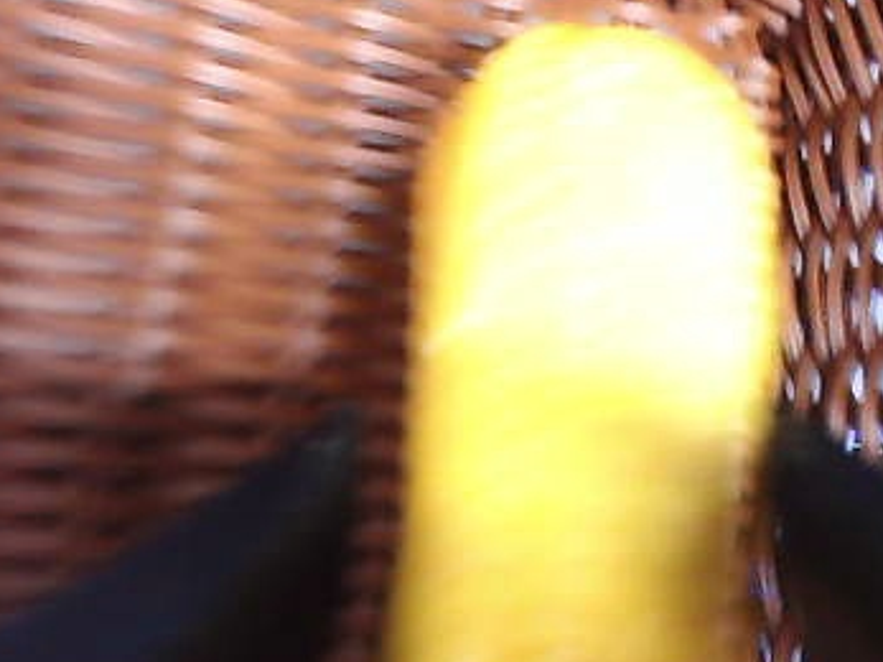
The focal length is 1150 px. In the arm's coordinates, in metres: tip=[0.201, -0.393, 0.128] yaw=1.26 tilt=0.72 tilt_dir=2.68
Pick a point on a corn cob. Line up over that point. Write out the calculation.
Corn cob: pixel (581, 385)
Going straight down, the gripper lands at: (563, 442)
Error right in the image ≈ 0.000 m
Error up in the image ≈ 0.003 m
Image right, in the arm's axes = (cos(yaw), sin(yaw)) = (cos(1.26), sin(1.26)) = (0.306, 0.952)
Image up, in the arm's axes = (-sin(yaw), cos(yaw)) = (-0.952, 0.306)
Move = error right × image right + error up × image up = 0.000 × (0.306, 0.952) + 0.003 × (-0.952, 0.306) = (-0.003, 0.001) m
Target = tip + move = (0.201, -0.393) + (-0.003, 0.001) = (0.198, -0.392) m
Distance to move = √((-0.003)² + 0.001²) = 0.003 m
Already lined up (within 0.02 m)? 0.003 < 0.02, so yes
